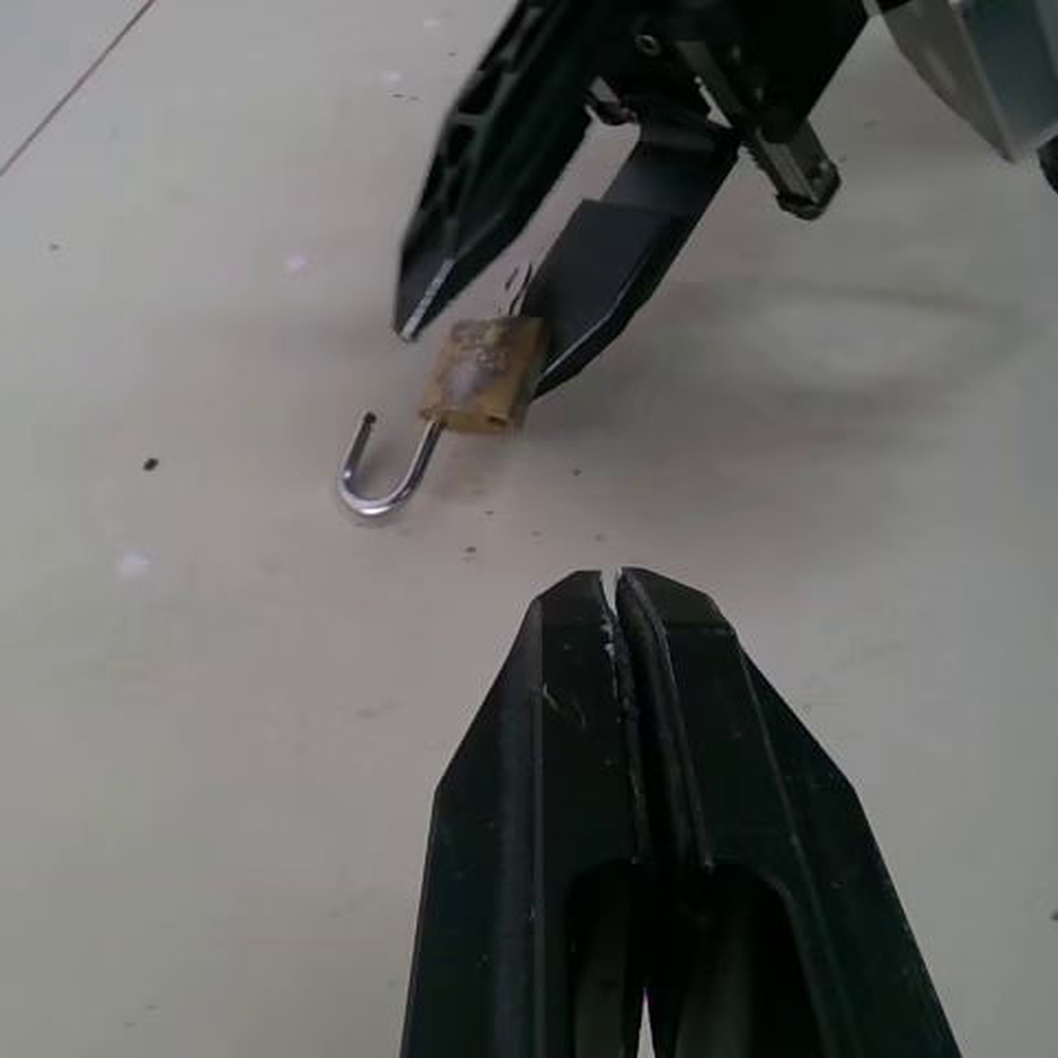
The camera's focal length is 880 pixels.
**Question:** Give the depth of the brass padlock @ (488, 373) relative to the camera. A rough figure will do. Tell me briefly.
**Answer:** 7 inches, roughly.

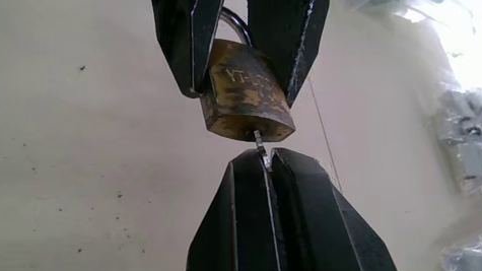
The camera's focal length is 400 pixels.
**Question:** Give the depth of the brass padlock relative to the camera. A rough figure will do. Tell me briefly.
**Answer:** 4 inches, roughly.

